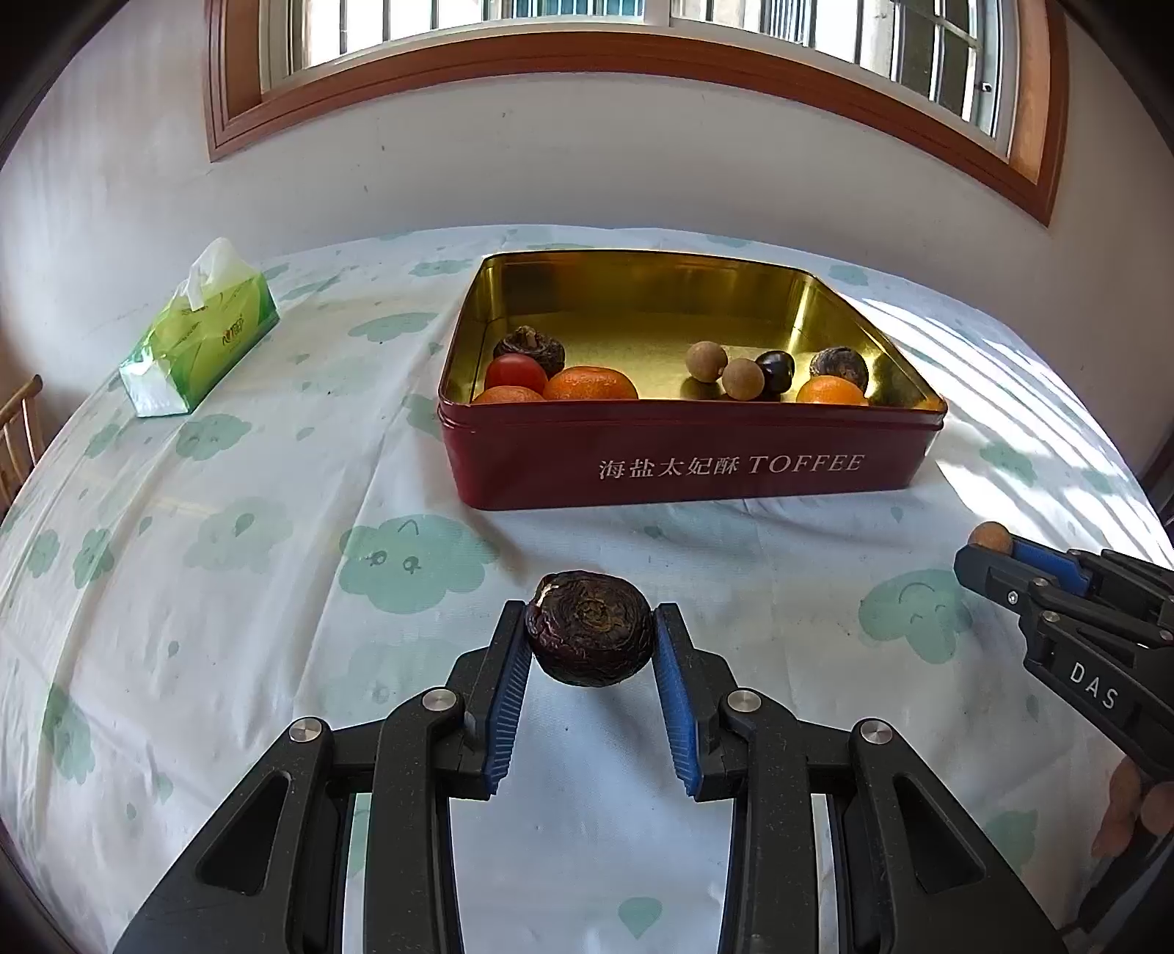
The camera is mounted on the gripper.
Question: If someone denied that the dark wrinkled fruit @ (588, 624) is farther from the camera than the red tomato @ (511, 369), would they be right or wrong?
A: wrong B: right
Answer: B

Question: If a sensor reports each object's distance from the lens in meters, which reading would be higher, the red tomato @ (511, 369) or the dark wrinkled fruit @ (588, 624)?
A: the dark wrinkled fruit B: the red tomato
Answer: B

Question: When a scanner sweeps this picture from top to bottom, does it reach the red tomato @ (511, 369) later than the dark wrinkled fruit @ (588, 624)?
A: no B: yes
Answer: A

